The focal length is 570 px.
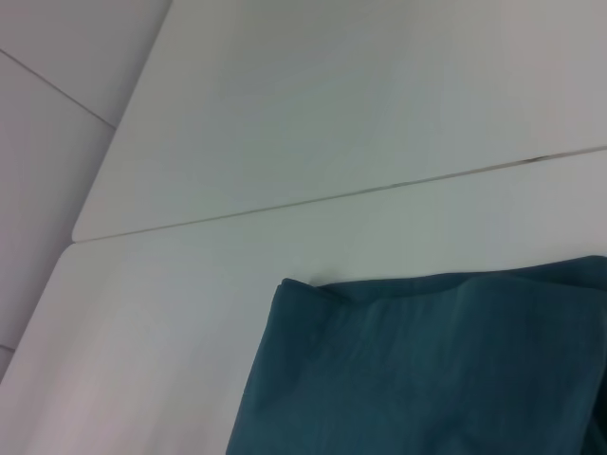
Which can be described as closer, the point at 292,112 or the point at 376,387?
the point at 376,387

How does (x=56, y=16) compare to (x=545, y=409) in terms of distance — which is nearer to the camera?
(x=545, y=409)

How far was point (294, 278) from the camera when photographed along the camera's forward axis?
49.4 centimetres

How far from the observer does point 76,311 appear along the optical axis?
0.722 m

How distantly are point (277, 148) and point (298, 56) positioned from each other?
0.132 meters

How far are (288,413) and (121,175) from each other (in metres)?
0.544

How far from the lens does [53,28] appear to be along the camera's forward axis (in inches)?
34.23

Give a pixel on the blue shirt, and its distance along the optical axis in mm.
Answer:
(436,371), 343 mm

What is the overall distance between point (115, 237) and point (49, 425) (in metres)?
0.236

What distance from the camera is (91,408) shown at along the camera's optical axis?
1.961 feet

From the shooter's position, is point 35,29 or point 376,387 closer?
point 376,387

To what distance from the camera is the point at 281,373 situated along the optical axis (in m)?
0.405

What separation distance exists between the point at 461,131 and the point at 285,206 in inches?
7.11

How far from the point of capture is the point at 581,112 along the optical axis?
39.1 centimetres

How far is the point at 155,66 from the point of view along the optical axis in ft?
3.091

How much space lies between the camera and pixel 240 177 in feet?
2.051

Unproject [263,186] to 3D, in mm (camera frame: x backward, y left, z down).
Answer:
(-589, 47, -45)

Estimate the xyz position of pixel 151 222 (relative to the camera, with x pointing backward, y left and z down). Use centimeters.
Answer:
(-70.5, 19.3, -0.9)
